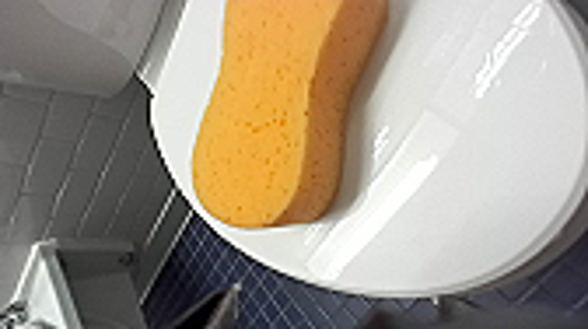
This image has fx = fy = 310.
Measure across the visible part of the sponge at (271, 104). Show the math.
Actual size ~ 10.9 cm
Edges: (214, 92), (344, 120)
Apparent size = sqrt((344 - 214)**2 + (120 - 92)**2) = 133 px
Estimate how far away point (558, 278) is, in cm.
48.2
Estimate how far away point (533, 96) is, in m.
0.182
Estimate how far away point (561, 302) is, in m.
0.475
